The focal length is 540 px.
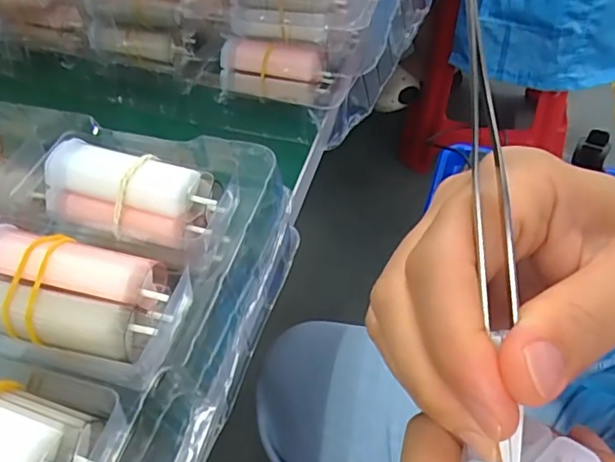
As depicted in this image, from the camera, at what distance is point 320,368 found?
0.460 metres

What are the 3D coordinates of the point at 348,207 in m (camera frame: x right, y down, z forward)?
(0.096, -0.056, 1.276)

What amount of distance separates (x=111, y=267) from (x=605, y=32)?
1.142 metres

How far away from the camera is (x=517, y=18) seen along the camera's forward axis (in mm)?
1049

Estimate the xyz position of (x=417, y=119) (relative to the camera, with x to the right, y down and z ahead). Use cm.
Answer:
(28.7, -28.8, 140.9)

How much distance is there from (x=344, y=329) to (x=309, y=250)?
0.742 metres

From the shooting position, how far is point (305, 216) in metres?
1.214

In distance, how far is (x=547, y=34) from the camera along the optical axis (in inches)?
41.23

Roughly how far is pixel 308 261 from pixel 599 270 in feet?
3.573

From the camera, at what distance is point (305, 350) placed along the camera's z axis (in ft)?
1.559

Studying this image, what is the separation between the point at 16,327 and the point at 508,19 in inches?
43.45

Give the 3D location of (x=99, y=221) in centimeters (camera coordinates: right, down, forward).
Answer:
(-8.5, -0.4, 22.1)

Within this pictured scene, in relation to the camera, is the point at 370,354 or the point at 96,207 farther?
the point at 370,354

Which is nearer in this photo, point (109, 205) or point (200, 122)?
point (109, 205)

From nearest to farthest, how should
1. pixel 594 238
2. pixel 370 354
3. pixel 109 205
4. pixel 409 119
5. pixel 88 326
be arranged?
pixel 594 238 < pixel 88 326 < pixel 109 205 < pixel 370 354 < pixel 409 119

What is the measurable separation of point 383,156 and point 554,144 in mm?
416

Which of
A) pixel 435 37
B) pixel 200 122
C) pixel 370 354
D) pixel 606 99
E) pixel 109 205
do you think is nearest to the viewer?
pixel 109 205

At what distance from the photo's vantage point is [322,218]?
1.245 metres

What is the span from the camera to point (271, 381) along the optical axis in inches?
18.97

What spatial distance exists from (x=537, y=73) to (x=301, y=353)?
89.1cm

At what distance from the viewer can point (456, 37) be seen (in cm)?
114.3

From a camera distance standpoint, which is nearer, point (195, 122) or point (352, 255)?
point (195, 122)

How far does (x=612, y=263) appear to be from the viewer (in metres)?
0.140
